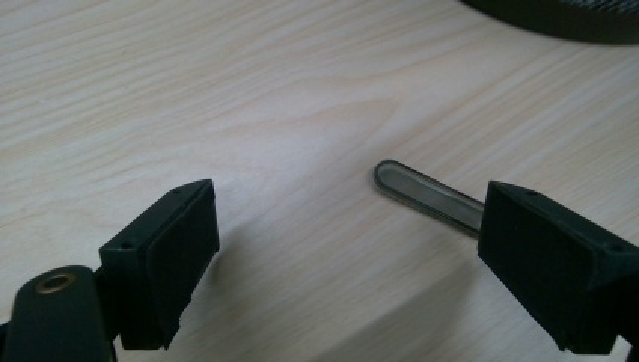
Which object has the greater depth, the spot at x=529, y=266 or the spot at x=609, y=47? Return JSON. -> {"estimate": "spot at x=609, y=47"}
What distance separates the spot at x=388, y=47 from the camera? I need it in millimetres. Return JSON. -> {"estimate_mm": 145}
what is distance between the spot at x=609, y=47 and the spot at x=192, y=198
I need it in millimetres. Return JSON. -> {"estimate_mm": 187}
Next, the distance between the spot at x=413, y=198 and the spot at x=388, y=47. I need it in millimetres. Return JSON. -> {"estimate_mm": 72}
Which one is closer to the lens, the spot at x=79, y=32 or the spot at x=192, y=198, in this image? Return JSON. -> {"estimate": "spot at x=192, y=198"}
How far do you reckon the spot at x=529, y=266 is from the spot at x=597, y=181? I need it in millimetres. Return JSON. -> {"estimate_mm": 71}
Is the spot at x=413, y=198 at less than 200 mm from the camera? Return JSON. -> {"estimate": true}
